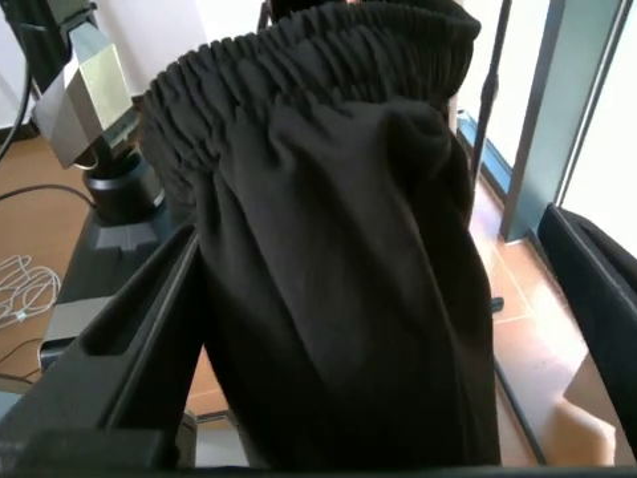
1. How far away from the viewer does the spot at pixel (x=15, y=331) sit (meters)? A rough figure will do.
1.58 meters
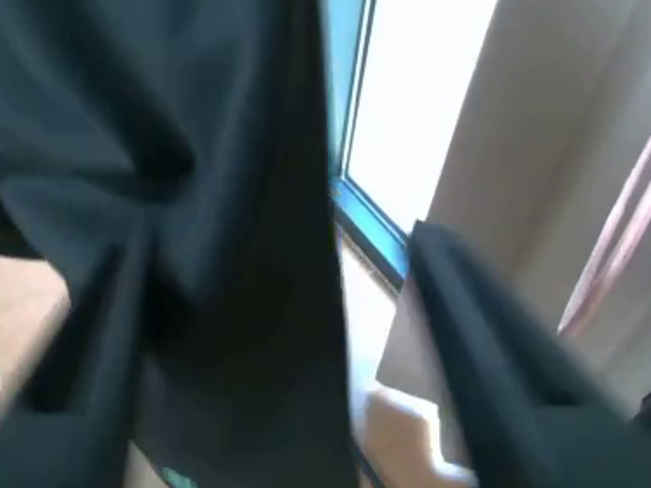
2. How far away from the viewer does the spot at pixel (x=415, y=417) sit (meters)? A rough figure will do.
1.26 meters
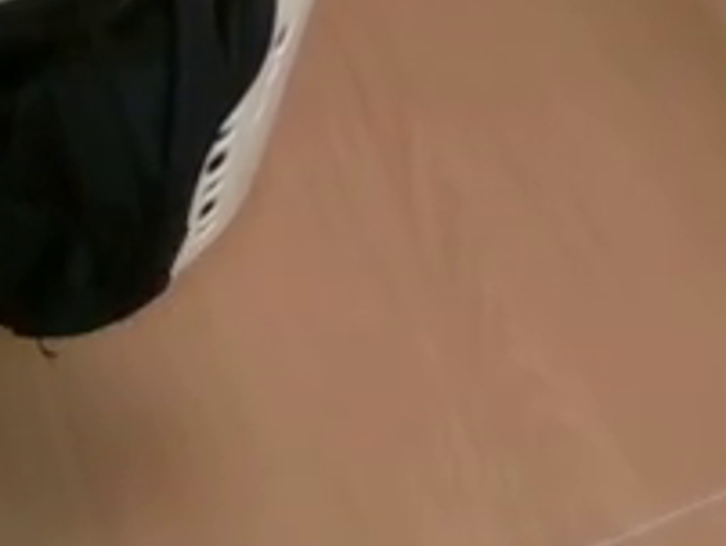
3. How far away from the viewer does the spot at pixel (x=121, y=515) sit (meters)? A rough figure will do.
0.73 meters
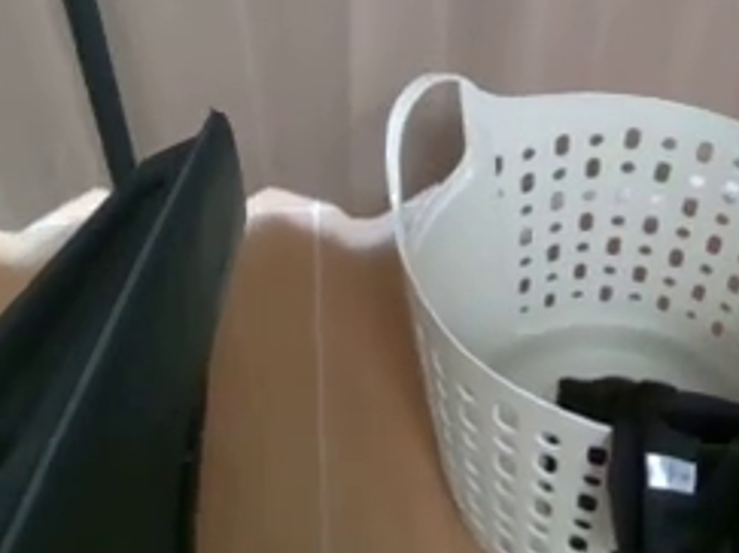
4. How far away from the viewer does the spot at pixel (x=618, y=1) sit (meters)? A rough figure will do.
1.01 meters
